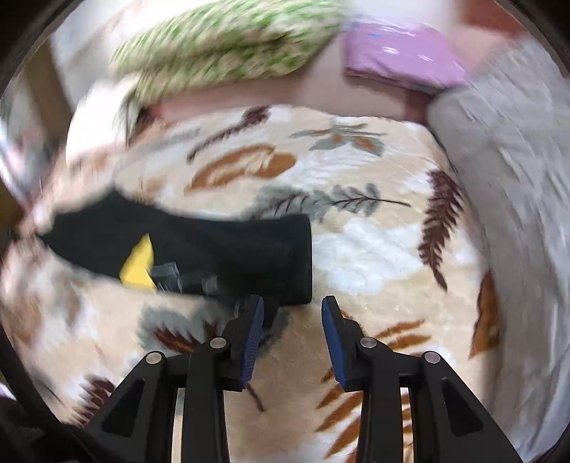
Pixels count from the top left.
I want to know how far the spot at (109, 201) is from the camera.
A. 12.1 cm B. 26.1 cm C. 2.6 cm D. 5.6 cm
B
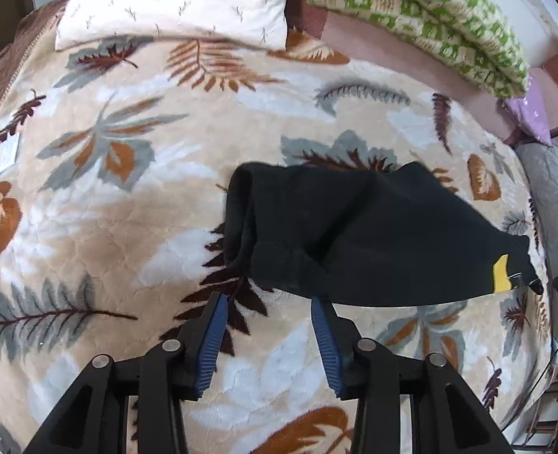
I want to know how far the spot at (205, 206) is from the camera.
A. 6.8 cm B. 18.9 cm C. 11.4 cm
B
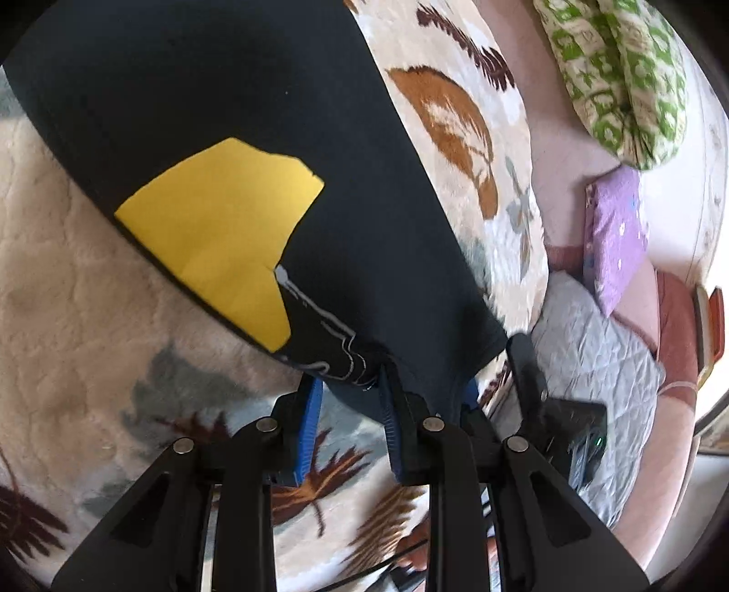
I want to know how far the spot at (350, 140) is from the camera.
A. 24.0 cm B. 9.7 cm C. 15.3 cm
B
